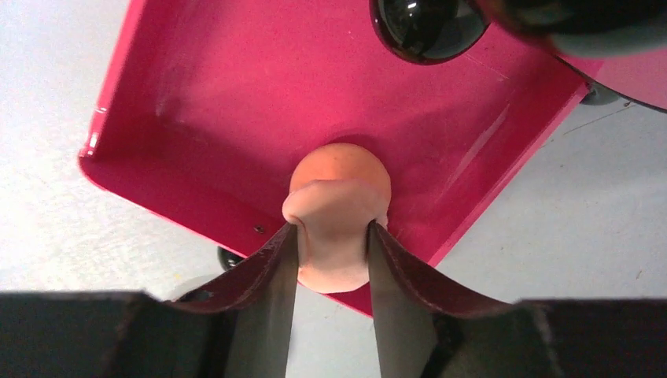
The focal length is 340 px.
[request] Suppose a lens blur is added that grows stronger with distance from the camera. Which of the glossy dark round at [425, 27] or the peach soft round at [333, 224] would be more blurred?
[reply] The peach soft round
[request] Suppose a person claims the glossy dark round at [425, 27] is farther from the lens than the peach soft round at [333, 224]. Is that person wrong or right?
[reply] Wrong
